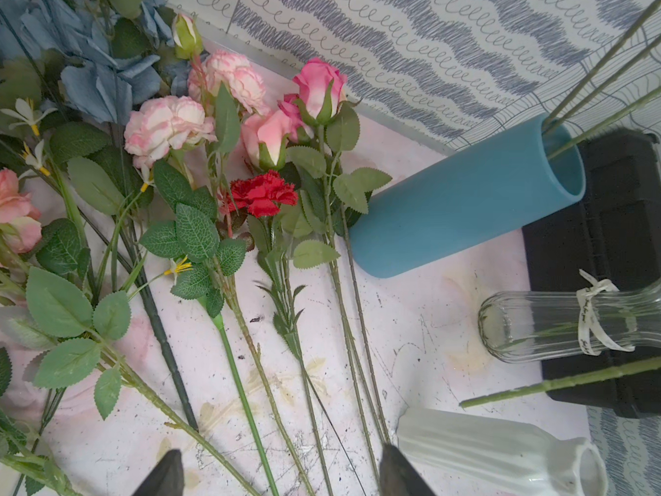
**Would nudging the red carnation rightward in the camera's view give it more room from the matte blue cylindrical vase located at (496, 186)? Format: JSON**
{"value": "no"}

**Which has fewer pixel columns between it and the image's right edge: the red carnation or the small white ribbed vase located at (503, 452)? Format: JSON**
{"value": "the small white ribbed vase"}

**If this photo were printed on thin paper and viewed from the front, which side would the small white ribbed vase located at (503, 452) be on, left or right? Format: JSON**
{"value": "right"}

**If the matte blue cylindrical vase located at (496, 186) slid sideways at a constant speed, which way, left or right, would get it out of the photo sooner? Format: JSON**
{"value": "right"}

